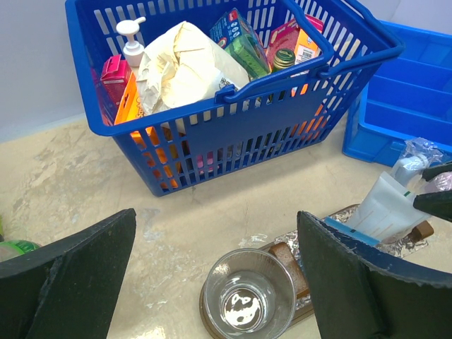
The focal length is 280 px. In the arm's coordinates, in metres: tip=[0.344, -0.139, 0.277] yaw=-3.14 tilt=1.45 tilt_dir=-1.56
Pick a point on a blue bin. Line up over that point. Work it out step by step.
Blue bin: at (234, 132)
Spot straight below the gripper: (219, 281)
Offset right in the picture ≈ 0.016 m
Offset up in the picture ≈ 0.186 m
Picture right, in the arm's axes = (cos(yaw), sin(yaw)) = (cos(-3.14), sin(-3.14)) = (-1.000, -0.002)
Picture up, in the arm's axes = (-sin(yaw), cos(yaw)) = (0.002, -1.000)
Move = offset right · picture right + offset up · picture up = 0.016 · (-1.000, -0.002) + 0.186 · (0.002, -1.000) = (-0.016, -0.186) m
Target = tip + move = (0.344, -0.139) + (-0.016, -0.186) = (0.328, -0.325) m
Distance to move = √((-0.016)² + (-0.186)²) = 0.187 m
Lined up already (within 0.02 m)? 0.187 ≥ 0.02, so no
